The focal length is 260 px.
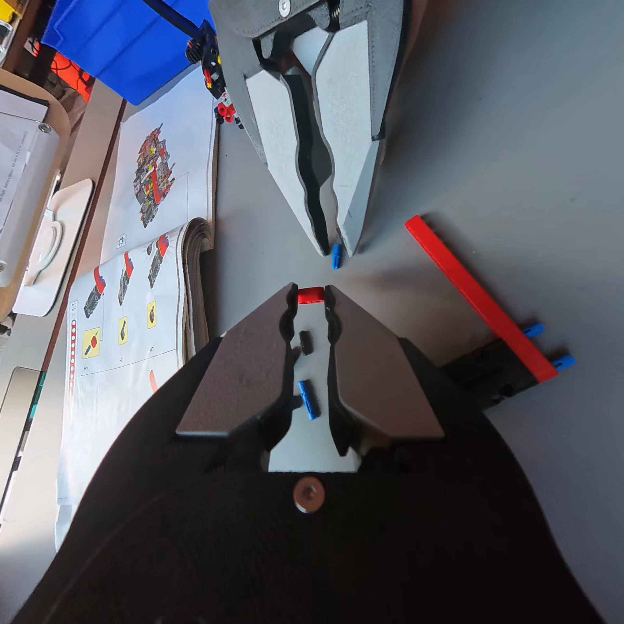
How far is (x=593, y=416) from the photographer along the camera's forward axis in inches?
4.17

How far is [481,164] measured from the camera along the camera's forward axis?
0.148 meters

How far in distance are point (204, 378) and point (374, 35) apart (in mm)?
143

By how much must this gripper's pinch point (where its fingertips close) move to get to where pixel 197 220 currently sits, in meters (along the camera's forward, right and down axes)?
(0.077, -0.100, -0.065)

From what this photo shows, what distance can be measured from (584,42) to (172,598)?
267 mm

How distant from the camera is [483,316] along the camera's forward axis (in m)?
0.126

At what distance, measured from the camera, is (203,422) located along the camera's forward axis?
0.067 m

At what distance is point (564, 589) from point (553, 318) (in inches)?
4.38

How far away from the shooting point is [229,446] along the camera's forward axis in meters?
0.063

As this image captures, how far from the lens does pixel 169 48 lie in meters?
0.328

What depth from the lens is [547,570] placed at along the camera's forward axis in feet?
0.145

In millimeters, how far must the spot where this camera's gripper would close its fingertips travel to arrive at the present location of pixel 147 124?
391

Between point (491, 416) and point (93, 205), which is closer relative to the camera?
point (491, 416)

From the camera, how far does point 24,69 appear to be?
127.1 cm

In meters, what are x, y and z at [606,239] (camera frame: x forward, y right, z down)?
(0.116, 0.131, -0.032)

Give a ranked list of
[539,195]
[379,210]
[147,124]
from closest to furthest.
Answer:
[539,195], [379,210], [147,124]

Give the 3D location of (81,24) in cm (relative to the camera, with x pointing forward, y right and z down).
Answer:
(29.9, -26.4, -32.9)

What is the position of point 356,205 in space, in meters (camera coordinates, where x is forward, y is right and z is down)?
(0.144, 0.024, -0.058)

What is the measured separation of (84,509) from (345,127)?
6.20 inches

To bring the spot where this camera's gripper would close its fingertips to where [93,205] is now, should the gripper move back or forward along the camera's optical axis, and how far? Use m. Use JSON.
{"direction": "forward", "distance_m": 0.244}

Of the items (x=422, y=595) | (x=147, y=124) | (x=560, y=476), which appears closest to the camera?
(x=422, y=595)

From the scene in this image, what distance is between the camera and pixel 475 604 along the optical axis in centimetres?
3.8

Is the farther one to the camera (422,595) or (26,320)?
(26,320)

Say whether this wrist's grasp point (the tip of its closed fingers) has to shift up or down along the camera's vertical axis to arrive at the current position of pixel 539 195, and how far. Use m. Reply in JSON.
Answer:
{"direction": "up", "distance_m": 0.044}

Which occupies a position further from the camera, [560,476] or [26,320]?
[26,320]

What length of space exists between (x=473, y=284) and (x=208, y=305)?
19.5 centimetres

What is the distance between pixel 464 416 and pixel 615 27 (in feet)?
0.712
